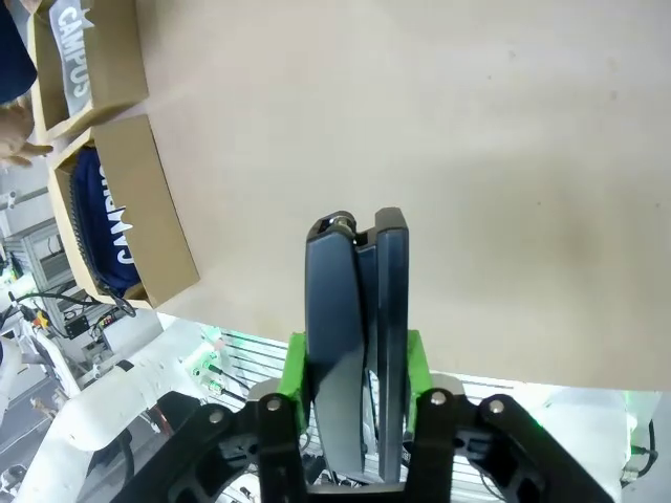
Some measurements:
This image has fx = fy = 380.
[request] How far back from the lens is point x=609, y=457, in m?
[reply] 0.327 m
[request] I need to know if point x=444, y=353 is closer than 0.7 m to the camera. (yes/no)
[reply] Yes
[request] Estimate depth: point x=23, y=309. Give it in m.
[reply] 1.878 m
[request] How far away from the viewer does point x=229, y=33 sit, in m?
[reply] 0.326 m
[request] What's the as-the-crow-flies distance from point x=640, y=139 to point x=23, y=309, in m?
[reply] 2.885 m
[request] Can you tell me which is farther away, point x=439, y=484 or point x=640, y=139?
[reply] Point x=640, y=139
[request] How far does the camera sit from point x=617, y=99, in m?
[reply] 0.197 m
[request] Calculate the distance from point x=617, y=99 to point x=229, y=33. Give it in m.
[reply] 0.355 m
